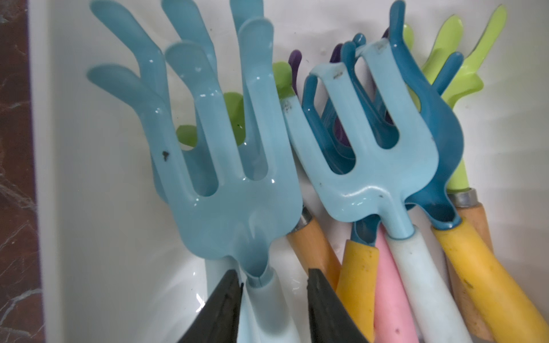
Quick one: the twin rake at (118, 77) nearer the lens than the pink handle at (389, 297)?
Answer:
yes
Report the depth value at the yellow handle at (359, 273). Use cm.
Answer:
approximately 10.3 centimetres
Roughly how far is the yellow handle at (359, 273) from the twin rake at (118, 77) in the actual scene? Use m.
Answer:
approximately 0.138 metres
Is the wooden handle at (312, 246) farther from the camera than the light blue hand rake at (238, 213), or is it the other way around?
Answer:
the wooden handle
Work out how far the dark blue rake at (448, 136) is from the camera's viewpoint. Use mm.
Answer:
approximately 106 millimetres
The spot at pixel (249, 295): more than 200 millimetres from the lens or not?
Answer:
no
